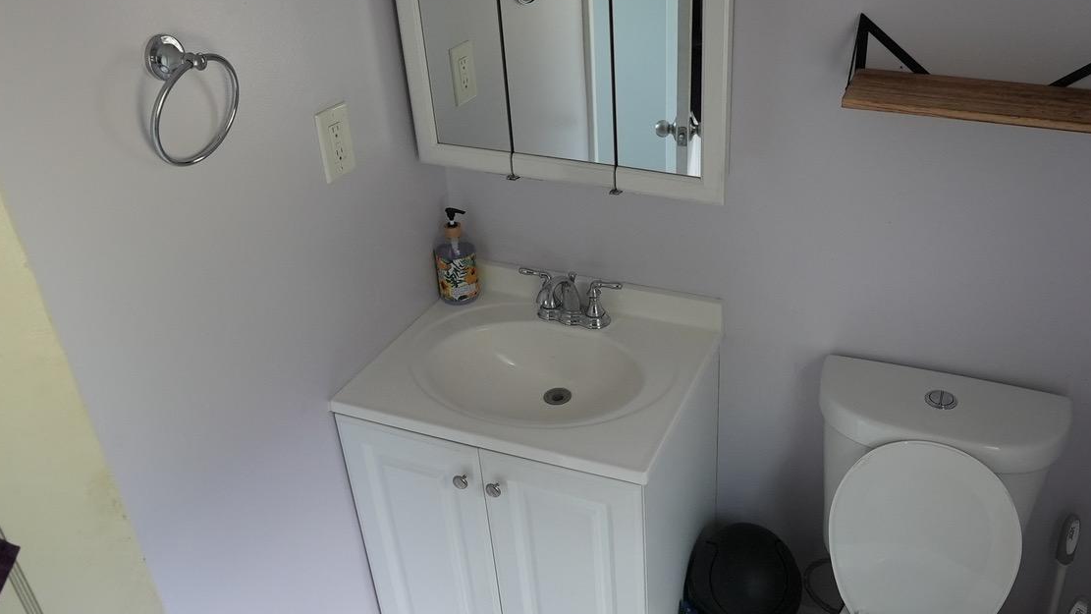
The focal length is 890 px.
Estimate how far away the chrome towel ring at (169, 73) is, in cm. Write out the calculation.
Edge pixels: (174, 36), (174, 166)
True size ≈ 17.3 cm
Size in the image = 166 − 36 = 130 px
Distance from the camera = focal length × true size / size in the image = 890 × 17.3 / 130 = 118.4 cm
